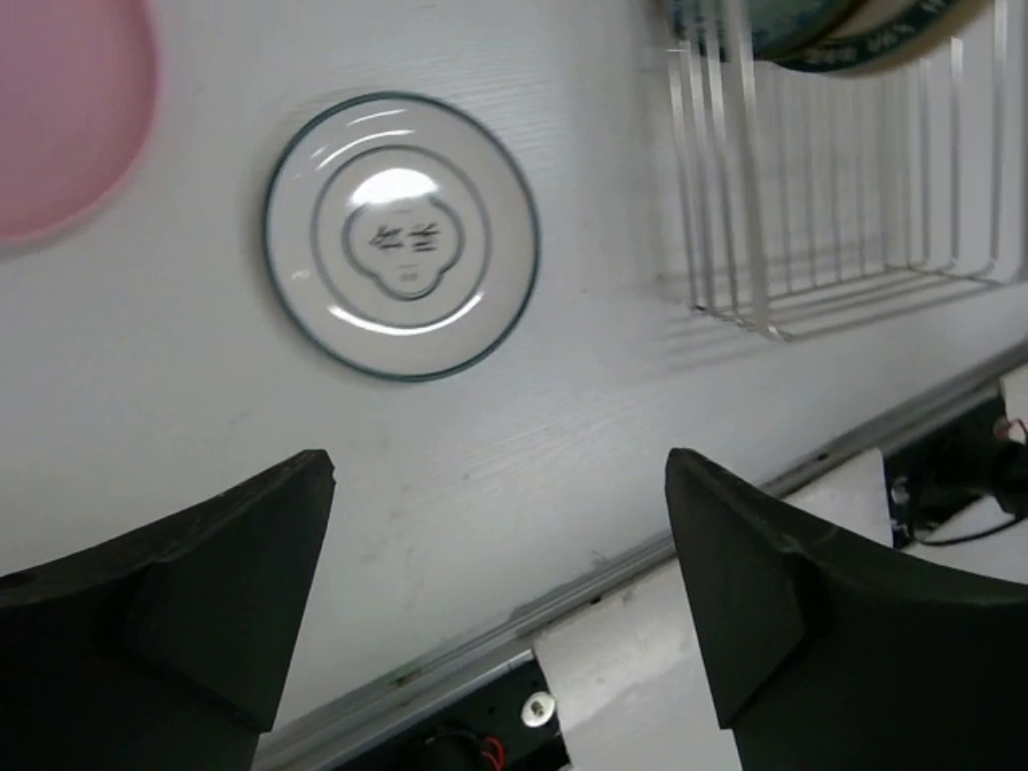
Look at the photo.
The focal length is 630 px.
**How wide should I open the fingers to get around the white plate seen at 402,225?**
I'd say 17.8 cm.

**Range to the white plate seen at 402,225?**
It's roughly 40.9 cm from the lens.

